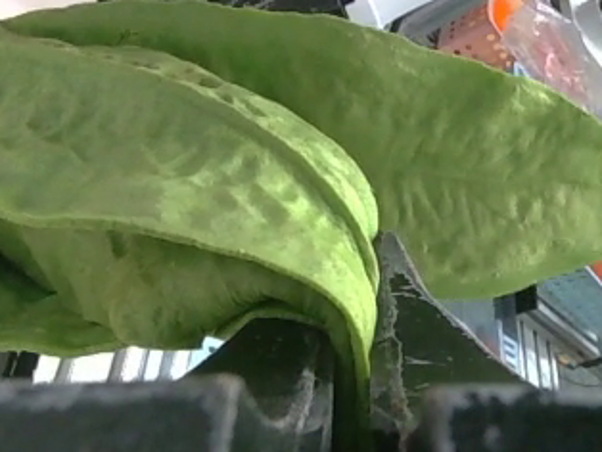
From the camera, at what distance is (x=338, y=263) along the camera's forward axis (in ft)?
0.312

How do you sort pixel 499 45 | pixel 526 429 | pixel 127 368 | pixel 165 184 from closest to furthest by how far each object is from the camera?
pixel 526 429
pixel 165 184
pixel 127 368
pixel 499 45

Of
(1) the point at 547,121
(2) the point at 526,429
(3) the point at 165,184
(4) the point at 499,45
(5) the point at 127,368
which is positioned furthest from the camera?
(4) the point at 499,45

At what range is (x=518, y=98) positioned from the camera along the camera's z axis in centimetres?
16.0

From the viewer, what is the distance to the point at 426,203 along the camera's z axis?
0.164 meters

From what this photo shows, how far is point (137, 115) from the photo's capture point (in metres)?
0.110

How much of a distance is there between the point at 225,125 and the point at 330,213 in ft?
0.066

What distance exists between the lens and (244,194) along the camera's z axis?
99 millimetres

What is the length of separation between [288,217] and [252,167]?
0.034 ft

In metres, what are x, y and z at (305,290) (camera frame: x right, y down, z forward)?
(0.001, 0.008, 0.096)

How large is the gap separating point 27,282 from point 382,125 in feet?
0.252

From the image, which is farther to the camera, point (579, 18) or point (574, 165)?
point (579, 18)

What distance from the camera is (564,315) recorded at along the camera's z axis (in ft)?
2.766

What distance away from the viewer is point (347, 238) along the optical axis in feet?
0.331

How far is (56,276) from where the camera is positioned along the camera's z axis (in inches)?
5.05

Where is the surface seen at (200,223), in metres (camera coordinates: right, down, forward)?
(-0.012, -0.001, 0.095)

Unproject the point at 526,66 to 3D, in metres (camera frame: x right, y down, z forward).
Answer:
(0.251, -0.178, 0.802)

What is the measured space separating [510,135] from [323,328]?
3.38 inches

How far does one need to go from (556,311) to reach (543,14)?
1.128ft

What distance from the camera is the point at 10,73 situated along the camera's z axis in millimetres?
118

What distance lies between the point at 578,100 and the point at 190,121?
2.785ft

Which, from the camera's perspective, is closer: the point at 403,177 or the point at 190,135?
the point at 190,135

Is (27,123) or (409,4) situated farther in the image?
(409,4)
